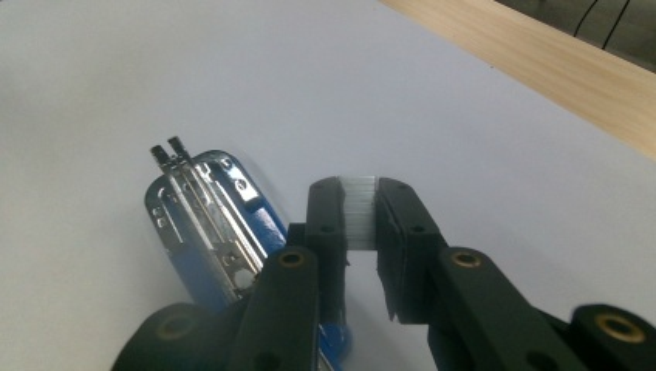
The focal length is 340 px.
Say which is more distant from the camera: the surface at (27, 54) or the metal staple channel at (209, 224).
the surface at (27, 54)
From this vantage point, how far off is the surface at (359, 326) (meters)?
0.154 meters
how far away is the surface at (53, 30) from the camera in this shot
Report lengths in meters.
0.306 meters
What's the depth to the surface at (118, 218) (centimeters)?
19.5 centimeters
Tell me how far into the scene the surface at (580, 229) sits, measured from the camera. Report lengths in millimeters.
168 millimeters
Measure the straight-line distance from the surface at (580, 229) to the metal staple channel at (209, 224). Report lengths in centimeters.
18.3 centimeters
